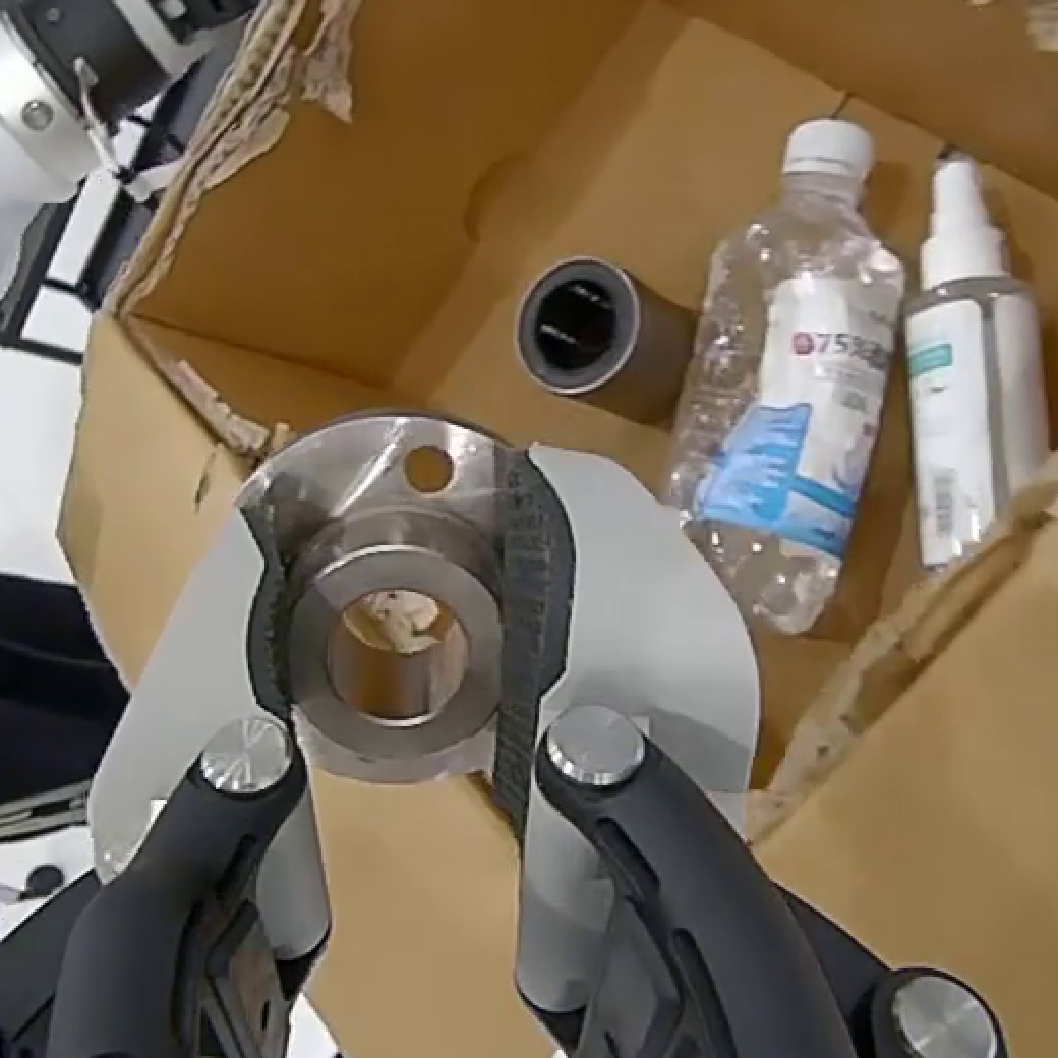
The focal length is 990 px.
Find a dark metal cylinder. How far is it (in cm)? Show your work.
Pixel: (589, 330)
Opposite edges: (519, 304), (687, 365)
Apparent size = √((687 − 519)² + (365 − 304)²) = 179 px
Physical size ≈ 6.6 cm
Depth = focal length × physical size ÷ apparent size = 990 × 6.6 ÷ 179 = 36.5 cm
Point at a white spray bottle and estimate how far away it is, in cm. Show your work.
Pixel: (977, 361)
Opposite edges: (909, 363), (1040, 354)
Apparent size = √((1040 − 909)² + (363 − 354)²) = 131 px
Physical size ≈ 4.0 cm
Depth = focal length × physical size ÷ apparent size = 990 × 4.0 ÷ 131 = 30.2 cm
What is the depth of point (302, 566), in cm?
12.2
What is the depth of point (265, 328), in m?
0.42
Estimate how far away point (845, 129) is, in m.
0.33
